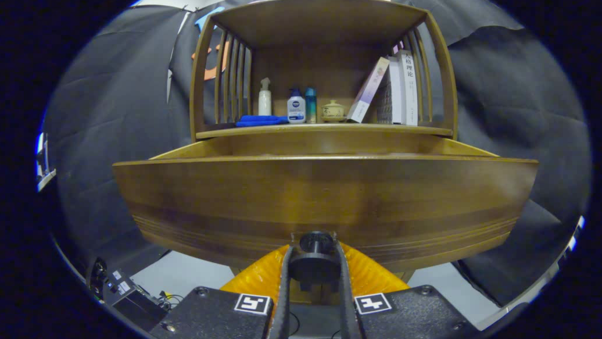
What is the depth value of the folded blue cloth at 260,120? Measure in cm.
52.9 cm.
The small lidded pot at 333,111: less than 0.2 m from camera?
No.
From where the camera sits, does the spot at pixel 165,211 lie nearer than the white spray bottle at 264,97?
Yes.
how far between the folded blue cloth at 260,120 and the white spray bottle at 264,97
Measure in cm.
13.4 cm.
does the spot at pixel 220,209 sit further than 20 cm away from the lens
No.
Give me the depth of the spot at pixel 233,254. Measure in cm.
17.3 cm.
